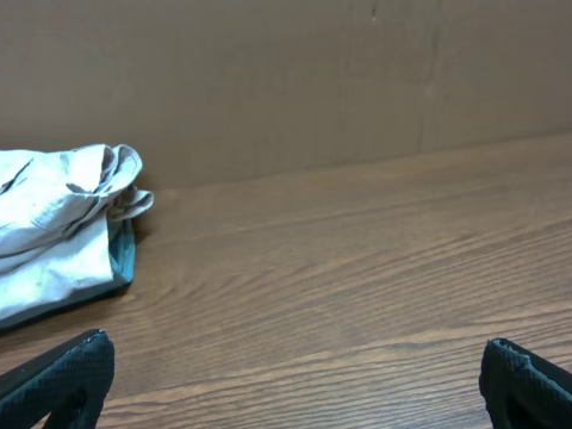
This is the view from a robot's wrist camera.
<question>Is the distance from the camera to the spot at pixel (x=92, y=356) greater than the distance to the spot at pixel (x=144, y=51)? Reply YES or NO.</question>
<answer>NO.</answer>
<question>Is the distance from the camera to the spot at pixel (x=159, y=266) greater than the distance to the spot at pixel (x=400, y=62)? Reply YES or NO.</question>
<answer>NO.</answer>
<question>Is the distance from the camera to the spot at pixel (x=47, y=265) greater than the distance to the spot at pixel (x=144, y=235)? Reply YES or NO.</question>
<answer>NO.</answer>
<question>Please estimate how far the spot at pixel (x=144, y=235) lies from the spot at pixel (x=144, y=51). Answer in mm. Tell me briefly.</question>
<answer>Just about 235 millimeters.</answer>
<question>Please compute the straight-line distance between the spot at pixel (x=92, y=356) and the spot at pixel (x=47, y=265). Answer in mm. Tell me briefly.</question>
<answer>The distance is about 295 millimeters.</answer>
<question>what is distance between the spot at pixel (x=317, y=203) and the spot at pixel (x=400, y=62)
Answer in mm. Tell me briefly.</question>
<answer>Approximately 249 millimeters.</answer>
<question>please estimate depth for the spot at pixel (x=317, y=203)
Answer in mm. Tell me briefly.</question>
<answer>The spot at pixel (x=317, y=203) sits about 533 millimeters away.</answer>
